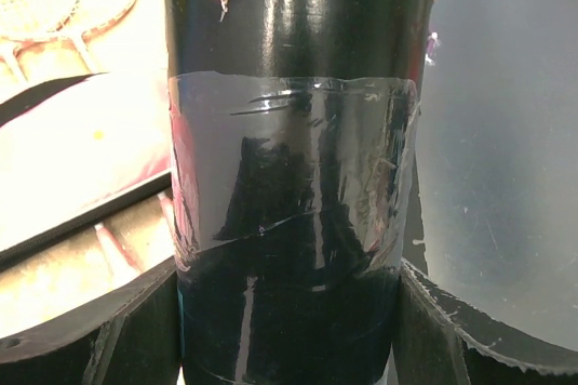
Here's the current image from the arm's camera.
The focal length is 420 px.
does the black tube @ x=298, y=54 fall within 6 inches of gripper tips yep
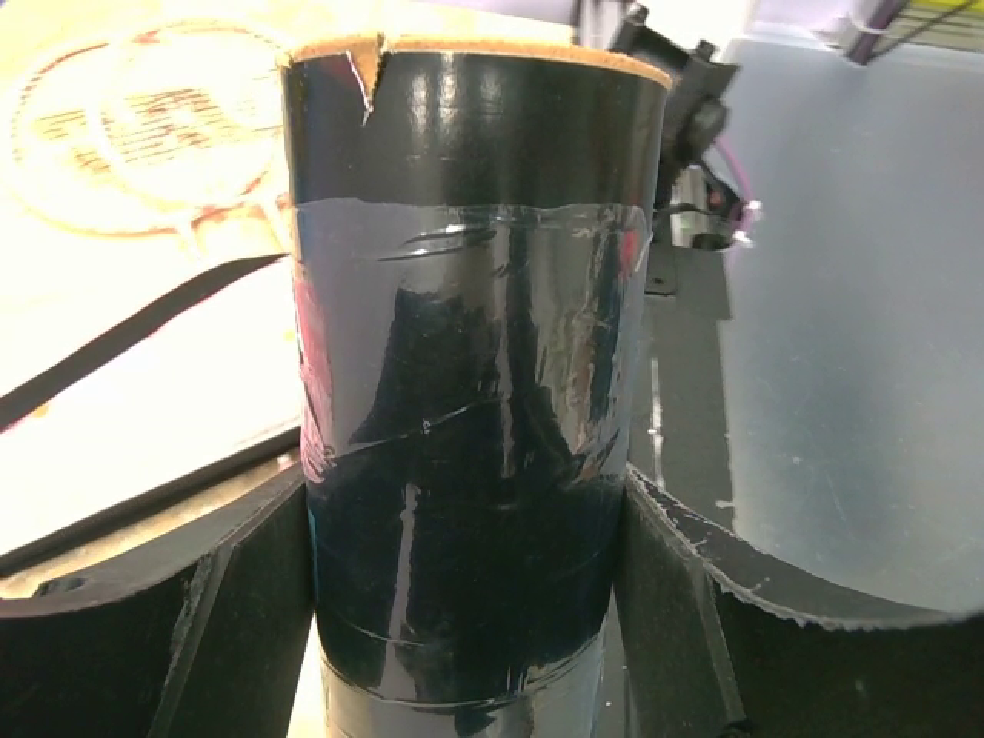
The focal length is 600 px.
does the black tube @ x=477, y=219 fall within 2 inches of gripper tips nope
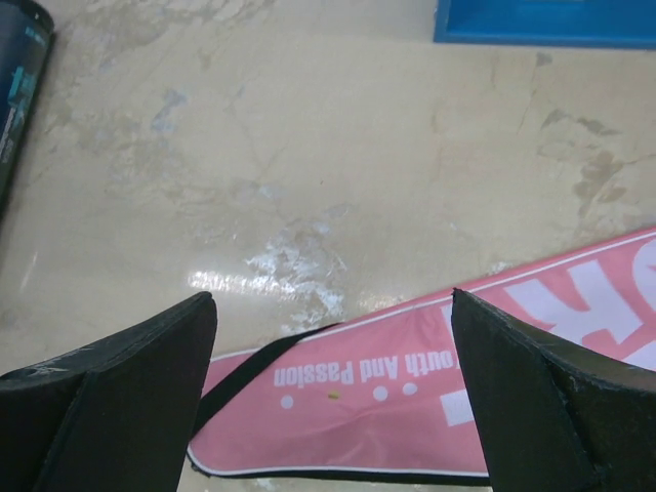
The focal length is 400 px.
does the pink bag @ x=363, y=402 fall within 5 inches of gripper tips nope
